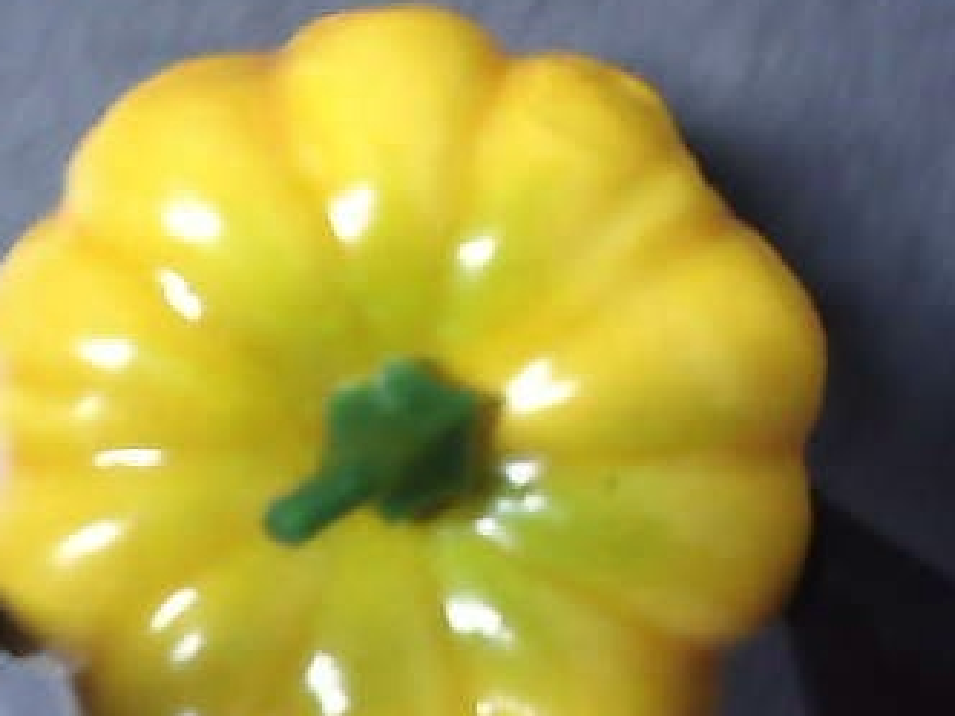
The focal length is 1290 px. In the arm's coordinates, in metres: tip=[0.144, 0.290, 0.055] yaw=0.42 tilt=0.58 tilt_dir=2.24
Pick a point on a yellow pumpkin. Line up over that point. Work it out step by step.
Yellow pumpkin: pixel (398, 409)
Where the gripper would land: (401, 543)
Gap right in the picture ≈ 0.005 m
Gap up in the picture ≈ 0.011 m
Picture right, in the arm's axes = (cos(yaw), sin(yaw)) = (cos(0.42), sin(0.42)) = (0.913, 0.408)
Picture up, in the arm's axes = (-sin(yaw), cos(yaw)) = (-0.408, 0.913)
Move = gap right * picture right + gap up * picture up = 0.005 * (0.913, 0.408) + 0.011 * (-0.408, 0.913) = (0.000, 0.012) m
Goal = tip + move = (0.144, 0.290) + (0.000, 0.012) = (0.144, 0.302) m
Distance to move = sqrt(0.000^2 + 0.012^2) = 0.012 m
Lined up to begin with (within 0.02 m)? 0.012 < 0.02, so yes
